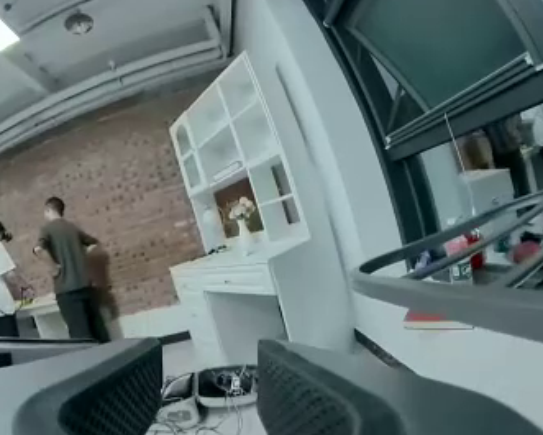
estimated depth of the surface at (197, 209) (feet) = 6.6
the surface at (312, 332) depth (from camera) (feet) = 4.0
farther of the surface at (136, 242) and the surface at (214, 130) = surface at (136, 242)
the surface at (369, 151)/the surface at (207, 207) closer to camera = surface at (369, 151)
